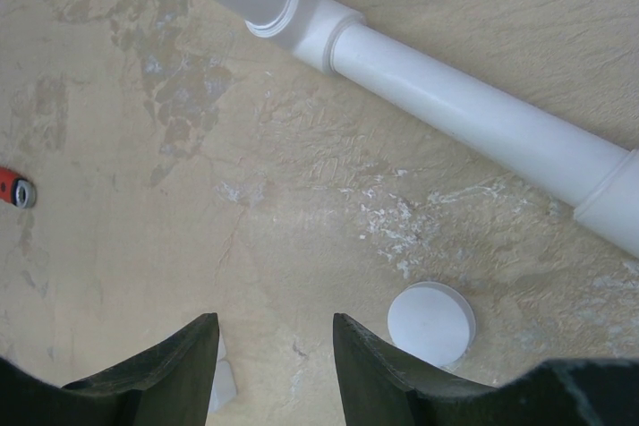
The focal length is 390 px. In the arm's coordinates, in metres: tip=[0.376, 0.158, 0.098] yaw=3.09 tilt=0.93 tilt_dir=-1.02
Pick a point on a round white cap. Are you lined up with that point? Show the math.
Round white cap: pixel (431, 318)
Spot straight below the gripper: (366, 278)
Error right in the image: about 0.038 m
Error up in the image: about -0.014 m
Image right, in the arm's axes = (cos(yaw), sin(yaw)) = (cos(3.09), sin(3.09)) = (-0.999, 0.052)
Image up, in the arm's axes = (-sin(yaw), cos(yaw)) = (-0.052, -0.999)
Move = error right * image right + error up * image up = 0.038 * (-0.999, 0.052) + (-0.014) * (-0.052, -0.999) = (-0.037, 0.016) m
Goal = tip + move = (0.376, 0.158) + (-0.037, 0.016) = (0.339, 0.174) m
Distance to move = sqrt((-0.037)^2 + 0.016^2) = 0.040 m
Lined up (within 0.02 m)? 0.040 >= 0.02, so no
